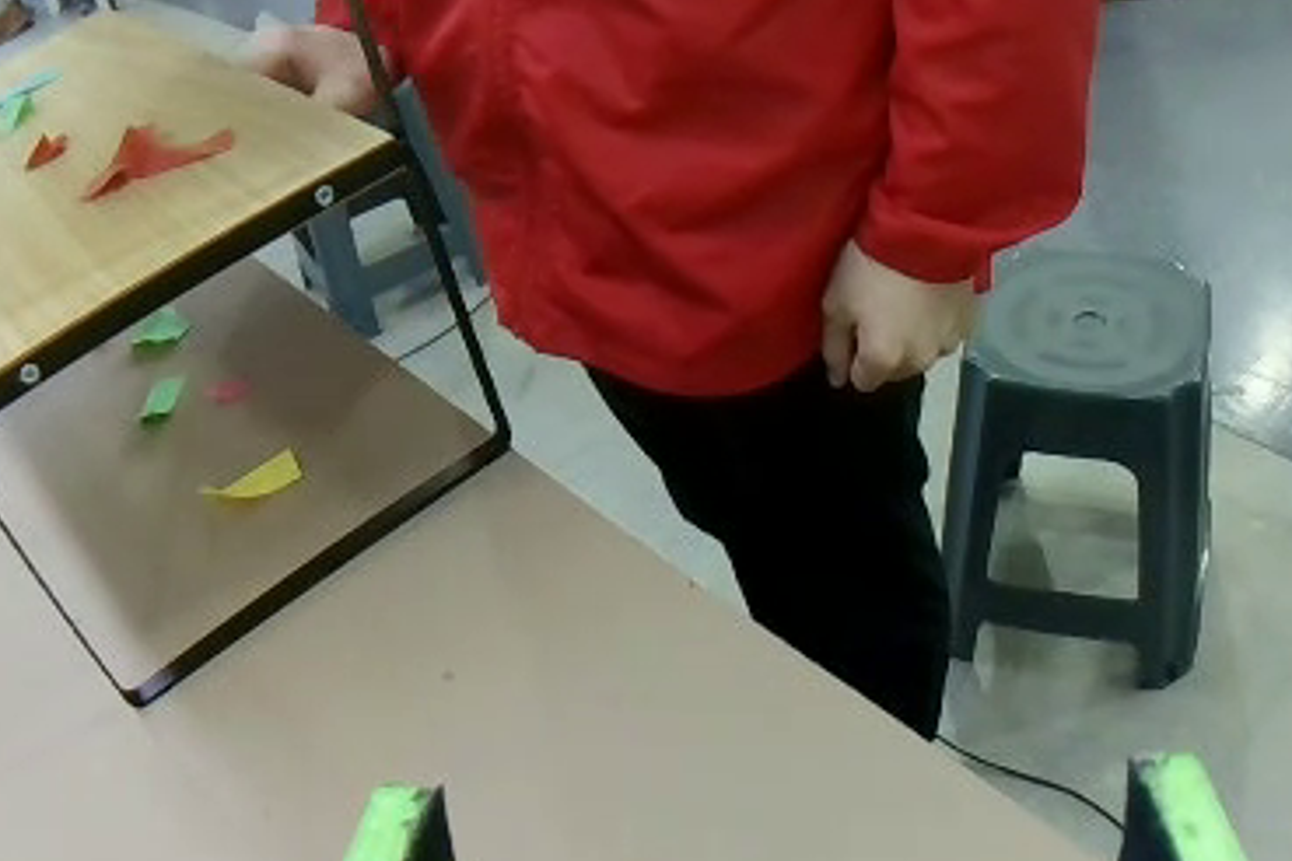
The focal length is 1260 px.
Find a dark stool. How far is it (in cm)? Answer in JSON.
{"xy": [1087, 358], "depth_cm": 127.3}
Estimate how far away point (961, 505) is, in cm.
137.8
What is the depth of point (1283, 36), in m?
2.717
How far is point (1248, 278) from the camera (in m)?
2.029
